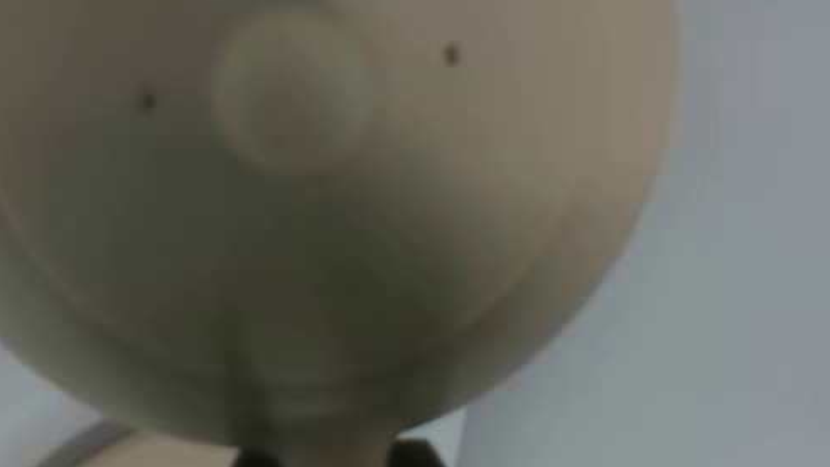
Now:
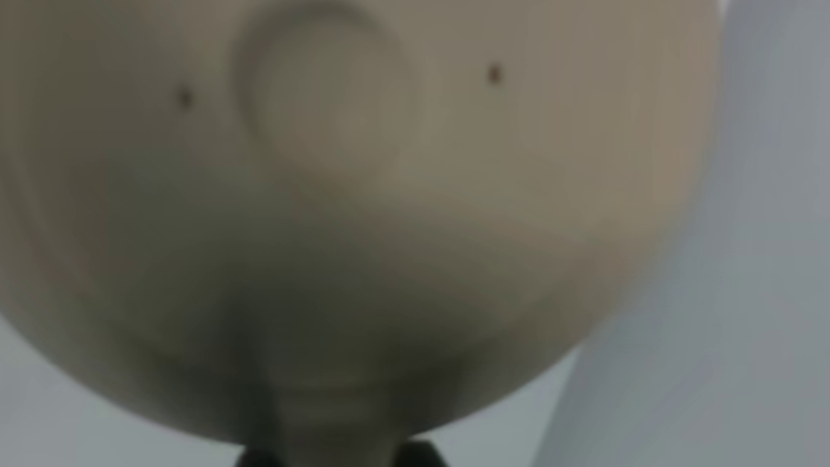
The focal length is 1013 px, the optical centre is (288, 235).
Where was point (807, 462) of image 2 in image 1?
out of view
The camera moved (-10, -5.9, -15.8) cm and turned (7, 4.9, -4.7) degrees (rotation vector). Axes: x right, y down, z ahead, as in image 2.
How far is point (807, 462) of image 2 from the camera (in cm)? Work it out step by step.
In image 1: out of view, so can't triangulate
Estimated depth ≈ 49.9 cm
